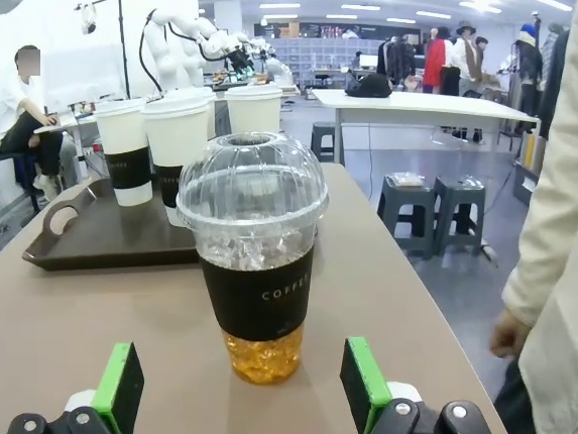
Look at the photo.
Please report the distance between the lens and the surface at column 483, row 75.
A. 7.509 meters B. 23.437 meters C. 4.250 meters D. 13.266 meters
C

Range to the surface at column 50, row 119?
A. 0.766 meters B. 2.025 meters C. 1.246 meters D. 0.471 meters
B

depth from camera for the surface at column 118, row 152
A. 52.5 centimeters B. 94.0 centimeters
A

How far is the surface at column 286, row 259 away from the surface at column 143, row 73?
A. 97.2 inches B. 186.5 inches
A

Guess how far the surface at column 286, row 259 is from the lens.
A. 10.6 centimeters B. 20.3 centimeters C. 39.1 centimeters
B

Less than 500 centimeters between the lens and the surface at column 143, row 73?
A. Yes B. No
A

